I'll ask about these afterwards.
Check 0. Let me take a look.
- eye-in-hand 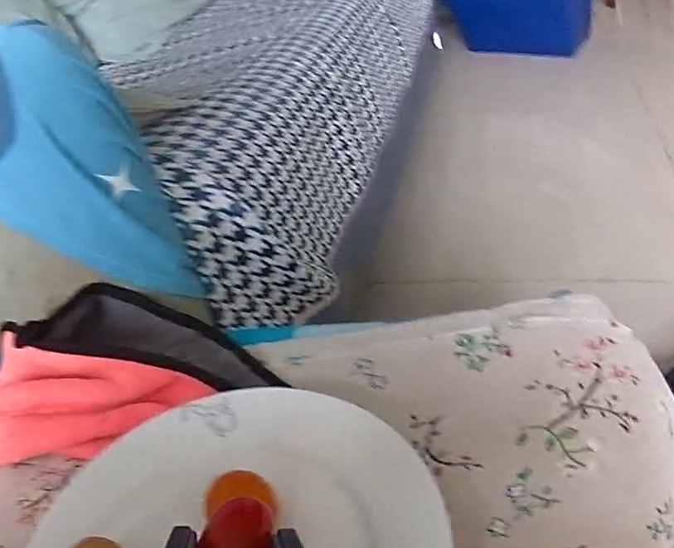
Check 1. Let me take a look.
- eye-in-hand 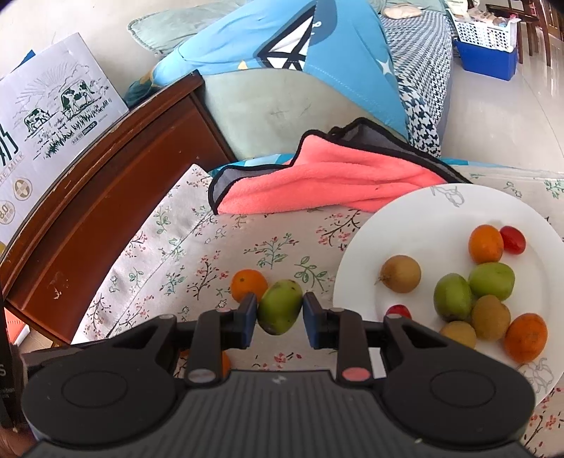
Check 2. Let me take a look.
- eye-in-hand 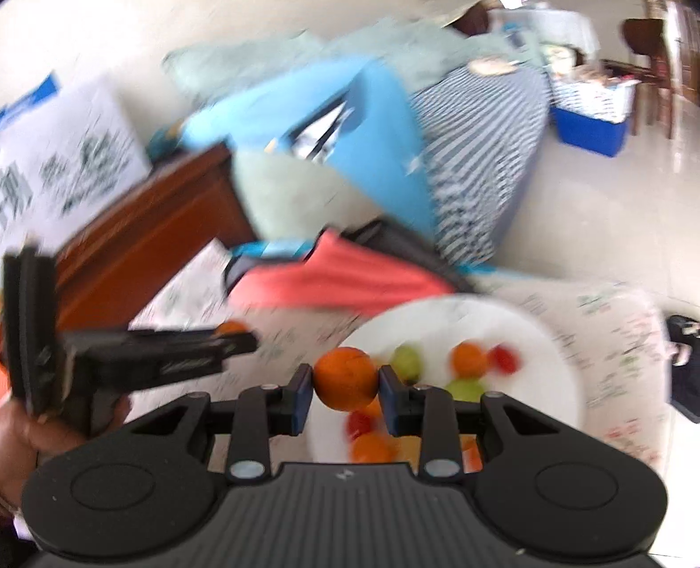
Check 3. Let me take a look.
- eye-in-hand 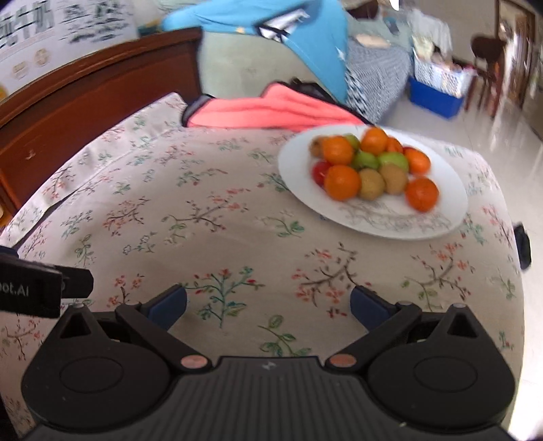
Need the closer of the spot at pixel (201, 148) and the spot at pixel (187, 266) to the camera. spot at pixel (187, 266)
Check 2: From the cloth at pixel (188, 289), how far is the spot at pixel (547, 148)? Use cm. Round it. 159
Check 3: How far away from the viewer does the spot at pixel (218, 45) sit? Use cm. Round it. 41
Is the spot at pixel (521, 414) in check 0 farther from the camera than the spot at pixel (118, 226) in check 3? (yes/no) Yes.
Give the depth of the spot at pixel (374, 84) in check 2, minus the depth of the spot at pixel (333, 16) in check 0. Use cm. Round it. -61
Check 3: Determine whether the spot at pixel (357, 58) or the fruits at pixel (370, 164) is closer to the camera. fruits at pixel (370, 164)
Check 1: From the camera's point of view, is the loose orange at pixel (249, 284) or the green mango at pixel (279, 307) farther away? loose orange
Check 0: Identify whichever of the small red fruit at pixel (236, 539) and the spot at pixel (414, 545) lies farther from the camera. spot at pixel (414, 545)
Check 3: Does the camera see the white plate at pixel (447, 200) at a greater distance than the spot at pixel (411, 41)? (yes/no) No.
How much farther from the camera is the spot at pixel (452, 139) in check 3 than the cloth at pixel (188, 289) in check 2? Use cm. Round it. 60
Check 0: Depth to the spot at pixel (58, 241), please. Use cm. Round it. 37
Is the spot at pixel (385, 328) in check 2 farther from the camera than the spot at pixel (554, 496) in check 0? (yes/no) Yes.
